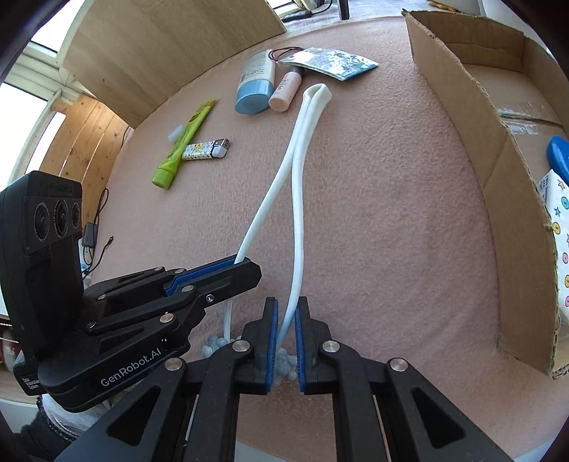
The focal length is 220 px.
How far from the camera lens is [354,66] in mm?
150

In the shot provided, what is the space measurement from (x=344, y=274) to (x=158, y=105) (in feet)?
2.056

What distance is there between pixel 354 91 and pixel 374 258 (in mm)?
153

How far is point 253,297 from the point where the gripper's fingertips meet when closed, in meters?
0.042

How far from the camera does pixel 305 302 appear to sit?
0.373ft

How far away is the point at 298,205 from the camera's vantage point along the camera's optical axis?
0.121m

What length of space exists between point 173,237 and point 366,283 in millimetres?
211

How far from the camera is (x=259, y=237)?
0.562 feet

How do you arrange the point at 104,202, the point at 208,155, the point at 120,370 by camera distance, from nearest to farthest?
1. the point at 120,370
2. the point at 208,155
3. the point at 104,202

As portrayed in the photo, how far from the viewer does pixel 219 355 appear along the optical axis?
70 millimetres

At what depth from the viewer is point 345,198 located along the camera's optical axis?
144 millimetres

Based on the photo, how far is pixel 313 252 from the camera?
14.7cm

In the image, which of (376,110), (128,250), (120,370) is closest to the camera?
(120,370)

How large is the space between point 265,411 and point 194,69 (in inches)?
23.13

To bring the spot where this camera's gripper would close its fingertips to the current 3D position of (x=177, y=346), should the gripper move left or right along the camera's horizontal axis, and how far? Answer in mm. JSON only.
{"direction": "left", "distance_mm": 49}

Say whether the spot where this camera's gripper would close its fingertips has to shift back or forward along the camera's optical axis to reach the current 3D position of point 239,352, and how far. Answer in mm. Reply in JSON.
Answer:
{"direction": "back", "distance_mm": 57}

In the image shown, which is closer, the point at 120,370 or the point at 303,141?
the point at 120,370

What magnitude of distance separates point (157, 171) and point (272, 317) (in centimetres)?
25.6

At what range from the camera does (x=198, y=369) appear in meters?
0.067

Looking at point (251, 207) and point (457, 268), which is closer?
point (457, 268)

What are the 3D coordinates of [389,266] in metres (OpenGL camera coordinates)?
(0.063, -0.012, -0.122)

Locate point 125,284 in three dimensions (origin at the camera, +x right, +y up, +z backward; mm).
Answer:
(-107, -25, -117)

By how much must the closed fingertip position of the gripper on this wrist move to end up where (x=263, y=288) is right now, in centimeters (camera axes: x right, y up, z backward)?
(-1.7, 0.6, -3.0)

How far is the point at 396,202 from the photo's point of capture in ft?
0.415

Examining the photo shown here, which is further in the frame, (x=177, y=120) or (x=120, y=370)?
(x=177, y=120)

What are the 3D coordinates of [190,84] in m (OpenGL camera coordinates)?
(-0.215, 0.368, -0.361)

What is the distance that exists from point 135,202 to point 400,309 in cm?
41.4
